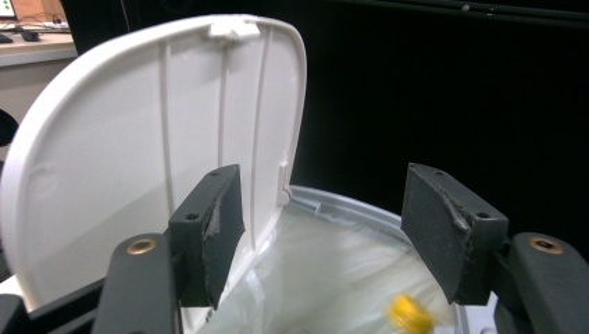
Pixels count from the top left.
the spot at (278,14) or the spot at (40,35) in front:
the spot at (278,14)
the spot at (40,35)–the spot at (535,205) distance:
2.18 metres
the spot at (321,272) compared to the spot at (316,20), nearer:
the spot at (321,272)
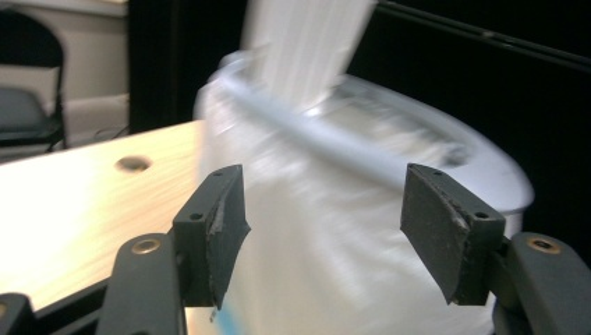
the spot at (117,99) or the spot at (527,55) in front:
the spot at (527,55)
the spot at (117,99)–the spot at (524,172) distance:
2.04 metres
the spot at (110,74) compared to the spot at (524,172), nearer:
the spot at (524,172)
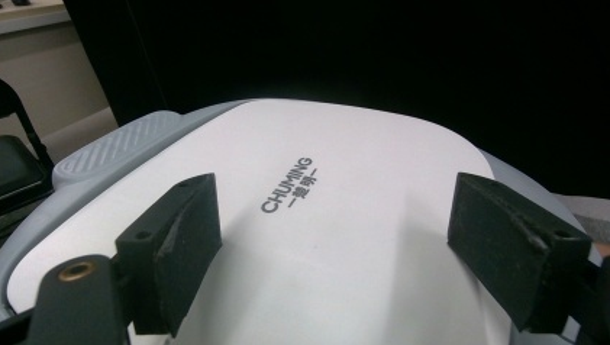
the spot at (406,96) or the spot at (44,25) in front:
the spot at (406,96)
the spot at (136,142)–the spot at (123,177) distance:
0.03 metres
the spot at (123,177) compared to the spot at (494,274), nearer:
the spot at (494,274)
